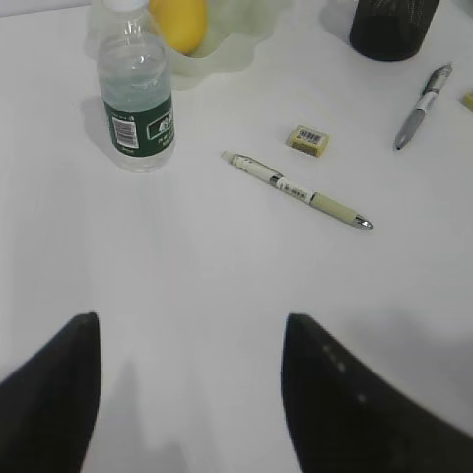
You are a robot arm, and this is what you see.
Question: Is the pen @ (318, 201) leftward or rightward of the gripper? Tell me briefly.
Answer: Easy: right.

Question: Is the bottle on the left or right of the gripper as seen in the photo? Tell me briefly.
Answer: Left!

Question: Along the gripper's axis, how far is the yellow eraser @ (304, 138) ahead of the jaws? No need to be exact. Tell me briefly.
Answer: Around 355 mm to go.

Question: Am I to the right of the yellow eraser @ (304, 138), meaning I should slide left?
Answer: No

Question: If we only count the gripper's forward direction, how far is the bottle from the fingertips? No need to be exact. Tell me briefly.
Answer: Around 285 mm forward.

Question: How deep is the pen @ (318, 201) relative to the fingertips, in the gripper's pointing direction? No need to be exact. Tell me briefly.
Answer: 299 mm in the pointing direction.

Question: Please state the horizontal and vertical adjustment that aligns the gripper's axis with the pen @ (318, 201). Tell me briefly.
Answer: Shift 116 mm right and 61 mm down.

